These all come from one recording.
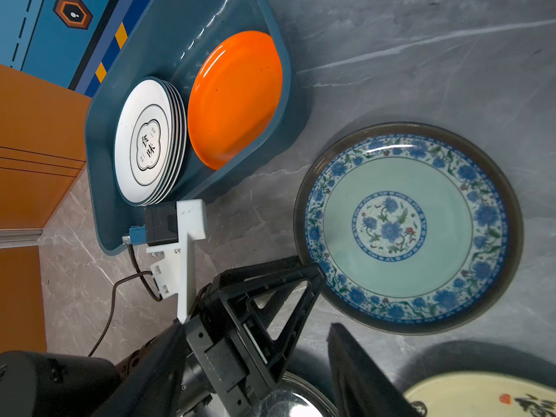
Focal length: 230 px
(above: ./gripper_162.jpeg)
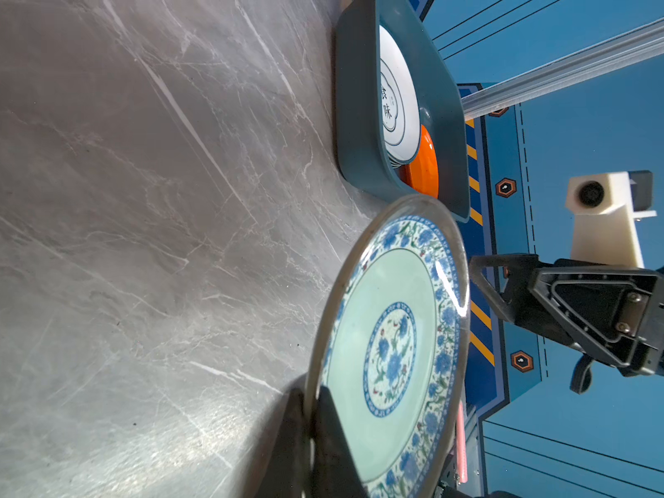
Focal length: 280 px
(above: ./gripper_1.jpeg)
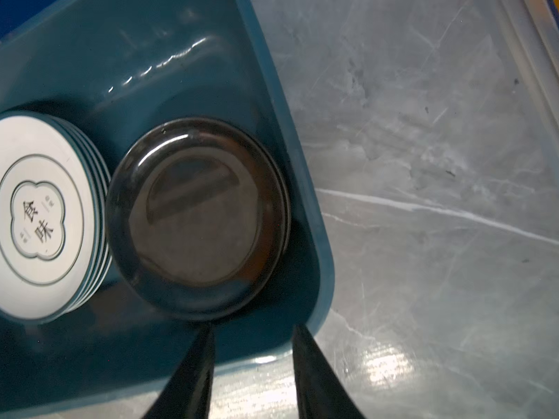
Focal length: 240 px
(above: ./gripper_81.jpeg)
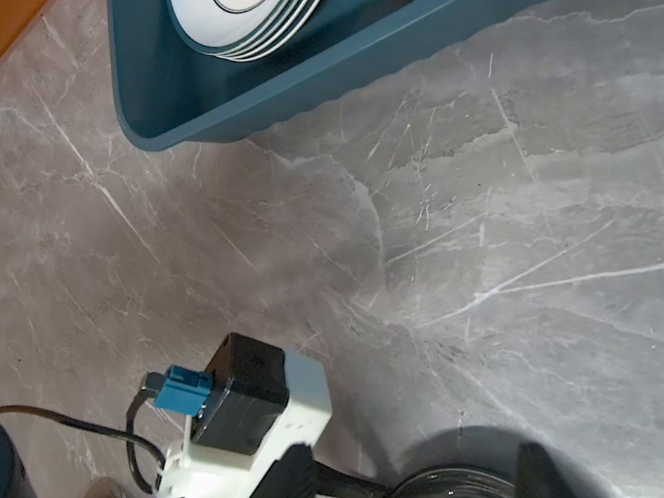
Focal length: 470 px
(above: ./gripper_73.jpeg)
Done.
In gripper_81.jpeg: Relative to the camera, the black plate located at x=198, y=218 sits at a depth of 19 cm.
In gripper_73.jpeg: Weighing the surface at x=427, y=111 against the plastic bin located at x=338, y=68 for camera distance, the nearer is the plastic bin located at x=338, y=68.
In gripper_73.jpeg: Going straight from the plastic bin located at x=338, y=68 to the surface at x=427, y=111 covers 7 cm.
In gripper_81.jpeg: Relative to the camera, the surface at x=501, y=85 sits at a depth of 19 cm.
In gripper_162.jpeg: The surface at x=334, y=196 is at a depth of 23 cm.
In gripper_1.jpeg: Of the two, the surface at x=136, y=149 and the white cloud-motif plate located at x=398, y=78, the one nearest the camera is the surface at x=136, y=149.
